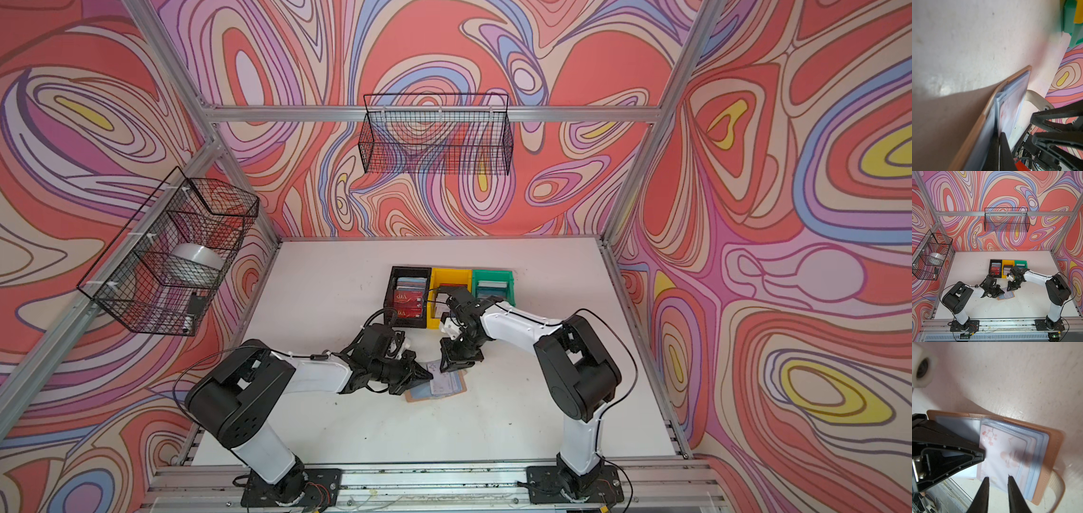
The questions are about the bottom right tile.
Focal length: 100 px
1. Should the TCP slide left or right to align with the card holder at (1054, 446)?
right
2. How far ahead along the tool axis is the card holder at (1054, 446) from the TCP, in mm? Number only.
12
